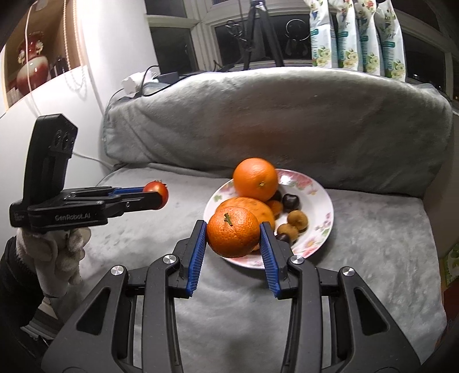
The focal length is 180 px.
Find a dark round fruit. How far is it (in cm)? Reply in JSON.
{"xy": [290, 201], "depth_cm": 24.3}
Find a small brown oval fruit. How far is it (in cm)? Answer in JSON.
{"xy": [297, 218], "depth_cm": 21.3}
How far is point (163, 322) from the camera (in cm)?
4.2
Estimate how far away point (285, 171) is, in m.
0.29
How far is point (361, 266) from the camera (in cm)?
15.6
